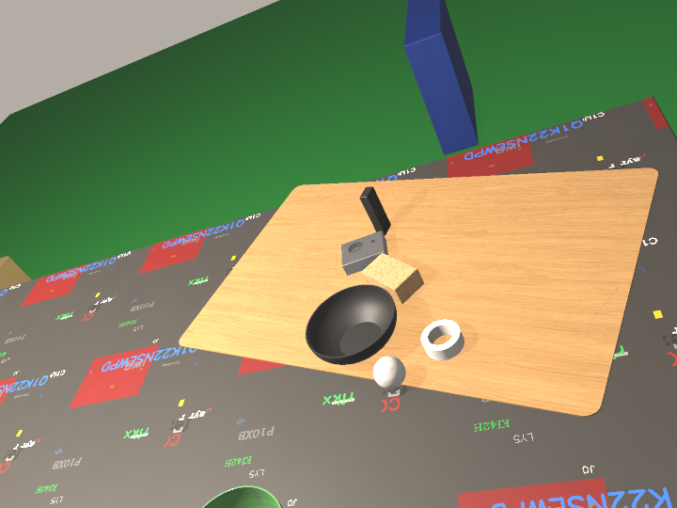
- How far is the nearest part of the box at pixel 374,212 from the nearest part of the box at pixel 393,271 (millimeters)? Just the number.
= 80
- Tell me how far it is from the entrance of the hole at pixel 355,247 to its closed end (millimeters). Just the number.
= 8
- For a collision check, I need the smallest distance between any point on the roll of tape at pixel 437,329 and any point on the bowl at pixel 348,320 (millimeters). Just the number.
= 36
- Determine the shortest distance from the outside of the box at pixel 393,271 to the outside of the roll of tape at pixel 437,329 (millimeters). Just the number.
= 80
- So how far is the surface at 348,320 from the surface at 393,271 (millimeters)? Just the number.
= 94
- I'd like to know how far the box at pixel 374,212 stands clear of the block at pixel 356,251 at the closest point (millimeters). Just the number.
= 11
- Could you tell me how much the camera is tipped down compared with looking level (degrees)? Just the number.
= 35
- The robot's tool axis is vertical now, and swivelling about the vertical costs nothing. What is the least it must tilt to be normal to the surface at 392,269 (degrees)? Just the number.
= 0
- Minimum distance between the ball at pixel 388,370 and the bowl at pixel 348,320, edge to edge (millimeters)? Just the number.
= 16
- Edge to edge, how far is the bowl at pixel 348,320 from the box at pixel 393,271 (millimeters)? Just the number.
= 14
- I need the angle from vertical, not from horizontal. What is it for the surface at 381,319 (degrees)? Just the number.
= 60
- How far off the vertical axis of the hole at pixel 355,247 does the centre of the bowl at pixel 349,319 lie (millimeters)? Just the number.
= 180
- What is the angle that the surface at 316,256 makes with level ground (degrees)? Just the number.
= 0
